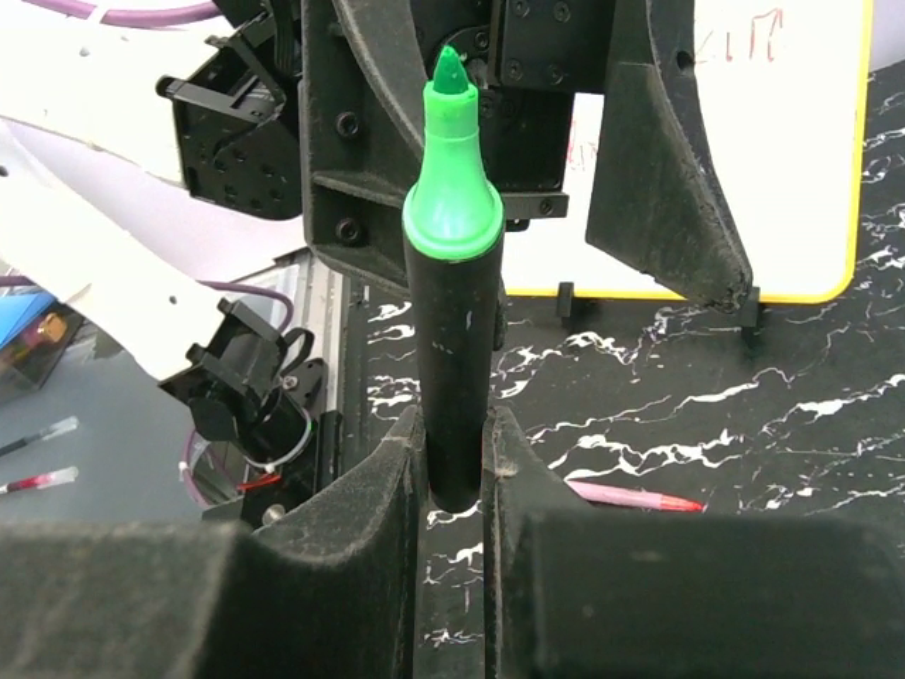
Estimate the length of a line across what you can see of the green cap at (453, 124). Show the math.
Actual size ≈ 3.0 cm
Edge pixels: (453, 50), (453, 260)
Size in pixels = 260 - 50 = 210 px
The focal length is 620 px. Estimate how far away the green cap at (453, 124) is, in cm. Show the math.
Distance = focal length × actual size / size in pixels = 620 × 3.0 / 210 = 8.9 cm
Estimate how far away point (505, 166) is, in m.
0.217
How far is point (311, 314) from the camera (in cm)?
68.9
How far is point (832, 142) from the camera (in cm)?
42.1
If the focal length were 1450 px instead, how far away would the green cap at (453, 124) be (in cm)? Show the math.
Distance = focal length × actual size / size in pixels = 1450 × 3.0 / 210 = 20.7 cm
